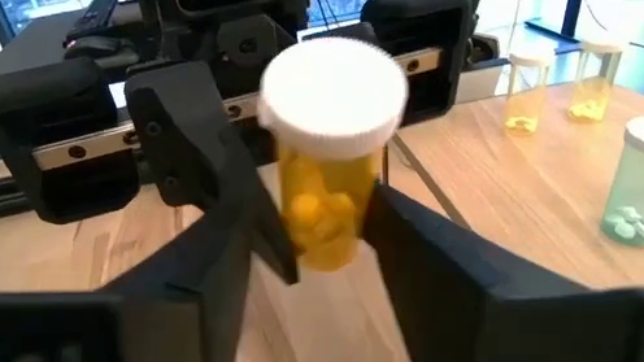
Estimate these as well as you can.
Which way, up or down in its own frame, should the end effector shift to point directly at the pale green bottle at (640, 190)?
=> Down.
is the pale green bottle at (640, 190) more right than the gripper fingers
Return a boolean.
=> True
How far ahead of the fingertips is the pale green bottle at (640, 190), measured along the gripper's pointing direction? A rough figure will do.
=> 8 centimeters.
